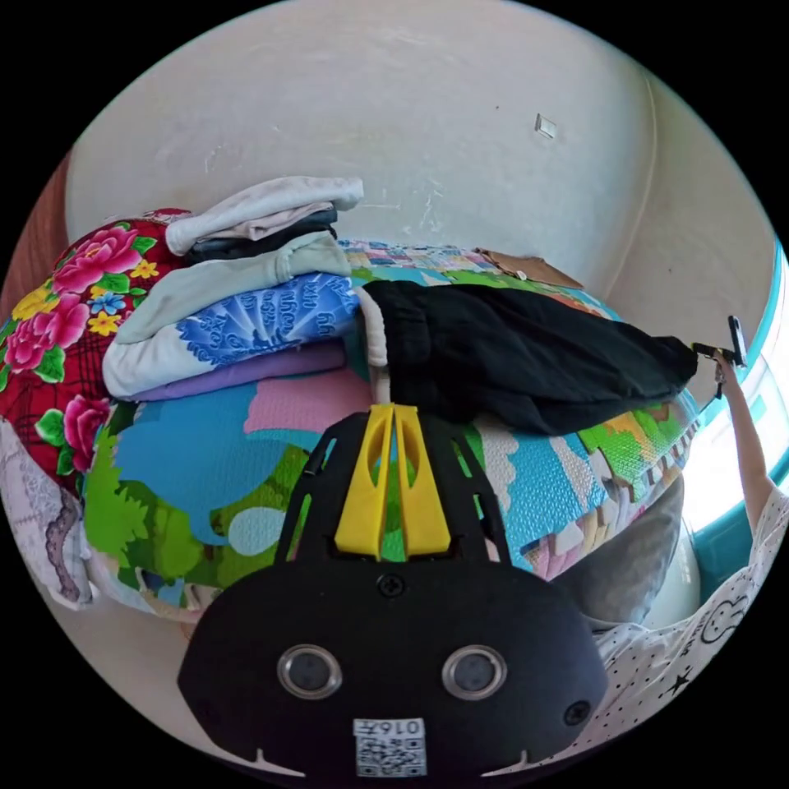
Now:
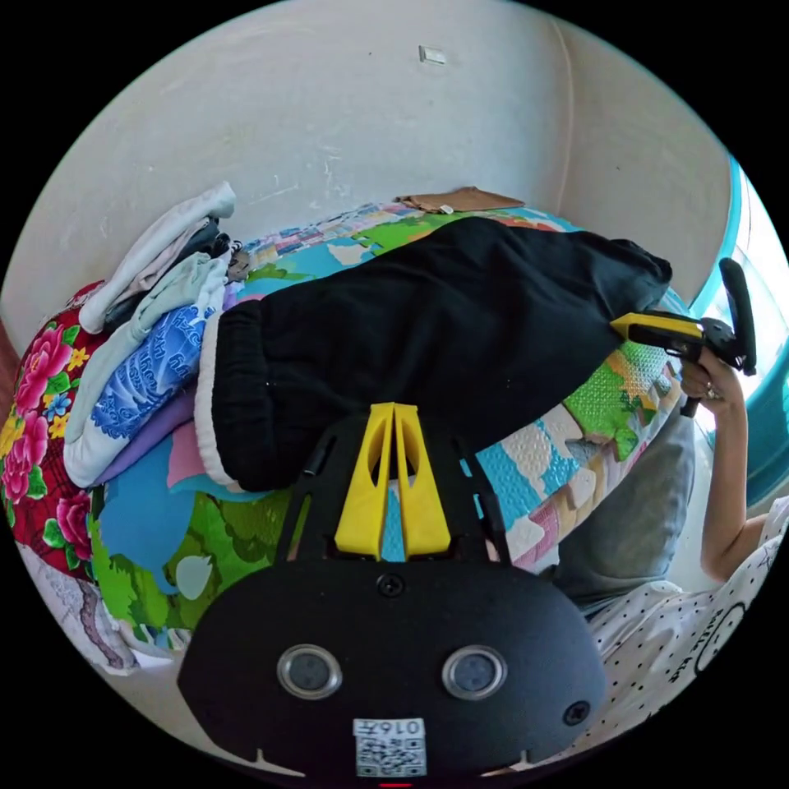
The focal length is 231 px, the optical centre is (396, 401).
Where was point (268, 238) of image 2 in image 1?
[357, 243]
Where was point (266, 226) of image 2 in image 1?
[360, 232]
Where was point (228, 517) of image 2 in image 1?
hidden
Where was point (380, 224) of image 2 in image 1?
[465, 270]
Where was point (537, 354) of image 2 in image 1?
[591, 413]
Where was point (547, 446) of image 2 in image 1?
[590, 476]
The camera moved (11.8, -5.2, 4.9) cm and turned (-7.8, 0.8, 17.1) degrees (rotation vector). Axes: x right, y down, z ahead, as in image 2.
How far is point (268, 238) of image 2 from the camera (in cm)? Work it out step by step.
Same point in image 1: (357, 243)
Lens distortion: too large to triangulate
Depth ≈ 65.4 cm
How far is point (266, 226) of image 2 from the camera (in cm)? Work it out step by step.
Same point in image 1: (360, 232)
Lens distortion: too large to triangulate
Depth ≈ 63.3 cm
